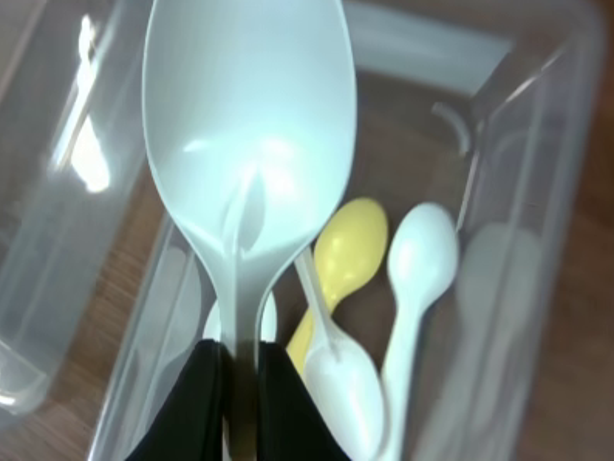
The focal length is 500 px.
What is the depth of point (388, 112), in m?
0.279
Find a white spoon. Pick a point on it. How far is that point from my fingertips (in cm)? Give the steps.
Where the fingertips would meet: pixel (238, 365), depth ≈ 9.5 cm
White spoon: pixel (339, 375), depth ≈ 24.7 cm
Forward = object depth - fingertip depth = 24.7 - 9.5 = 15.2 cm
Right of the fingertips ≈ 4.9 cm
Down from the fingertips ≈ 6.1 cm
Distance = sqrt(forward^2 + right^2 + down^2) = sqrt(15.2^2 + 4.9^2 + 6.1^2) = 17.1 cm
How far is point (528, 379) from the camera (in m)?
0.246
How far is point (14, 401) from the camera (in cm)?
28.7
